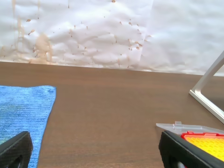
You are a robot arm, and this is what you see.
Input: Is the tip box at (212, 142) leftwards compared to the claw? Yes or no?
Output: No
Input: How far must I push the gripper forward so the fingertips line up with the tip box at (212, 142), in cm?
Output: Roughly 13.0 cm
